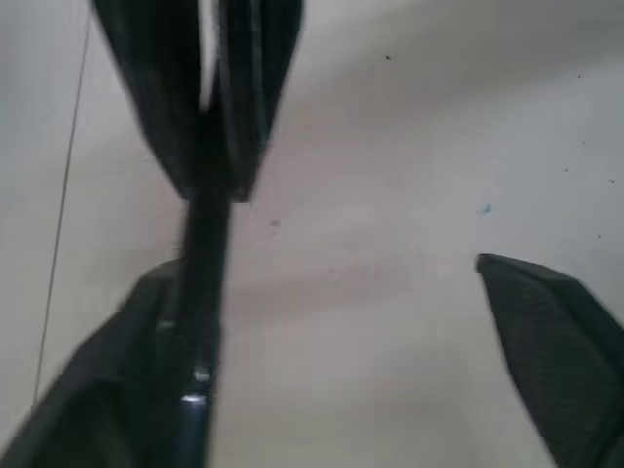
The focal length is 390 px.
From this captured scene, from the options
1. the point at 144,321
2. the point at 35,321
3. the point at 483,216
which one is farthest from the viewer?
the point at 35,321

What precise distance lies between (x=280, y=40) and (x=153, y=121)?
0.095 feet

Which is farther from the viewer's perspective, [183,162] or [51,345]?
[51,345]

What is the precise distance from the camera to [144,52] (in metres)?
0.069

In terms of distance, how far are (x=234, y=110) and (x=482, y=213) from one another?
10.3 cm

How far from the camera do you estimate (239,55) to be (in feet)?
0.231

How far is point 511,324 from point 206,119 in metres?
0.081

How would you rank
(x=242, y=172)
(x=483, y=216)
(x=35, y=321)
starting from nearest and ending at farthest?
(x=242, y=172)
(x=483, y=216)
(x=35, y=321)

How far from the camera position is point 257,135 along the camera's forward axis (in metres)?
0.081

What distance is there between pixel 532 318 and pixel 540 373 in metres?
0.011

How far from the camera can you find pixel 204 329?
7.8cm

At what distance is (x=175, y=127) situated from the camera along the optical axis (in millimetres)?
76

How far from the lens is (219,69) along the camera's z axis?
0.228 feet

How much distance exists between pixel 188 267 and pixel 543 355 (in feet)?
0.236

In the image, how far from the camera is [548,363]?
0.071 meters

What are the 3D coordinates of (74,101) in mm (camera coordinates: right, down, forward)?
(-150, -85, 240)

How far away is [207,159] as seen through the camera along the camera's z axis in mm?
86

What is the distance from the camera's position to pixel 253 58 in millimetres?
72

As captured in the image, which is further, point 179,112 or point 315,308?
point 315,308

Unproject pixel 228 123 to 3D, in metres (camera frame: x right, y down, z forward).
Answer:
(-0.017, -0.023, 0.078)

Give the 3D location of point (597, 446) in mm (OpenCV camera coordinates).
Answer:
(46, 34, 61)

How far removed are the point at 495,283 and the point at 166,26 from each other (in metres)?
0.090

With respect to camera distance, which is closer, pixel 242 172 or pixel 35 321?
pixel 242 172
